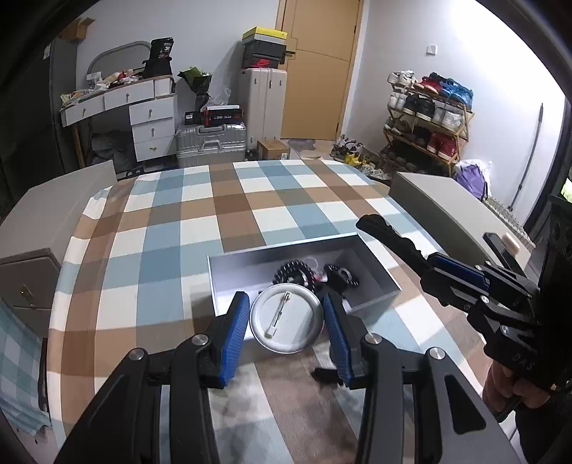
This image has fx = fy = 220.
the round silver pin badge at column 284, row 323–the grey tray at column 372, row 266 distance	0.166 m.
nearest pick (the checked cloth at column 228, row 200, the grey tray at column 372, row 266)	The grey tray.
the spot at column 448, row 227 depth from viewpoint	0.390 m.
the round silver pin badge at column 284, row 323 range from camera	0.114 m.
